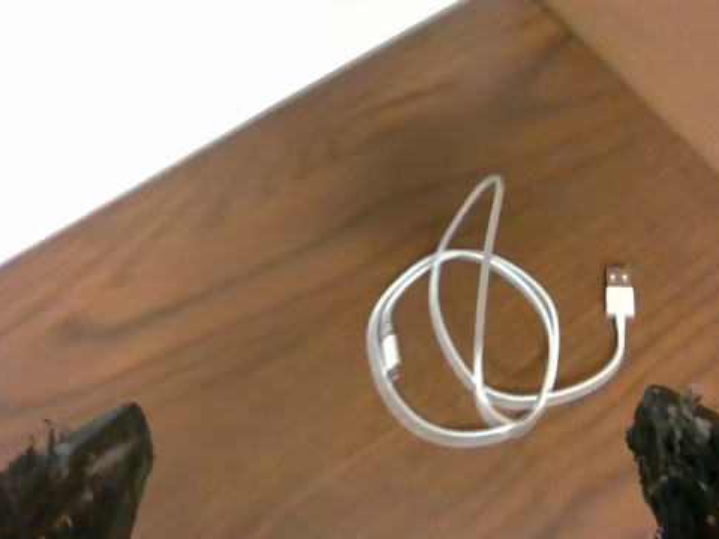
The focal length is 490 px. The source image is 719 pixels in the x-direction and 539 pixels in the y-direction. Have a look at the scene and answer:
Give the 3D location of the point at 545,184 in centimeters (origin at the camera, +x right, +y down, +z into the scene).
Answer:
(11.2, -5.1, 28.8)

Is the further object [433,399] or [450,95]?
[450,95]

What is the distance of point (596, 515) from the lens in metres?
0.23

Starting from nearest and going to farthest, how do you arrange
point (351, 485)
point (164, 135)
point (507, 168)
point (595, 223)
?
1. point (351, 485)
2. point (595, 223)
3. point (507, 168)
4. point (164, 135)

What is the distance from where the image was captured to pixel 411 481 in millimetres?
246

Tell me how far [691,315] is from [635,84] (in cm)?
14.7

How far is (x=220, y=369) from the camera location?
0.28 meters

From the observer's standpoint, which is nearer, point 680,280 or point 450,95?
point 680,280

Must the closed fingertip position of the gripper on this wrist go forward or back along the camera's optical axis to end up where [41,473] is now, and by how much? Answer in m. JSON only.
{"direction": "back", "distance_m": 0.026}

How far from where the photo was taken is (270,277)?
0.29m

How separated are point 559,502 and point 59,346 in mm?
297

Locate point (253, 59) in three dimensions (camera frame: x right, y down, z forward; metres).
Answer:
(-0.065, -0.131, 0.303)

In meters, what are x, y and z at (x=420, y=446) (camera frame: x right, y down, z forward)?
(0.032, 0.092, 0.251)

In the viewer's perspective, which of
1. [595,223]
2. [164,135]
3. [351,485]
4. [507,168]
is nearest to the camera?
[351,485]

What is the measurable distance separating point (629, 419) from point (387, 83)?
0.29 meters

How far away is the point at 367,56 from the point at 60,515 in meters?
0.33

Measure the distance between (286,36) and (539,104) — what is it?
0.543ft

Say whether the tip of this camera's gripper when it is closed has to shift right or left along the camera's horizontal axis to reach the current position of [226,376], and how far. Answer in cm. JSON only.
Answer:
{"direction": "left", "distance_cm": 7.8}

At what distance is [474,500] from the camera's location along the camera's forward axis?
238 millimetres

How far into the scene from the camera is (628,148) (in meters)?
0.29

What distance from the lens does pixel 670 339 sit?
0.814 feet

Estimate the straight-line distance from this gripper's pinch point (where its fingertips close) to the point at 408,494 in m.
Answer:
0.17

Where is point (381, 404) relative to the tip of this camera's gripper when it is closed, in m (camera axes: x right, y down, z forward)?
(0.009, 0.038, 0.166)

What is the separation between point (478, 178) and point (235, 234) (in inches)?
6.10

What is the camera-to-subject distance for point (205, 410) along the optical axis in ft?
0.90

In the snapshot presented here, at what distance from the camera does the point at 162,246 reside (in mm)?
314
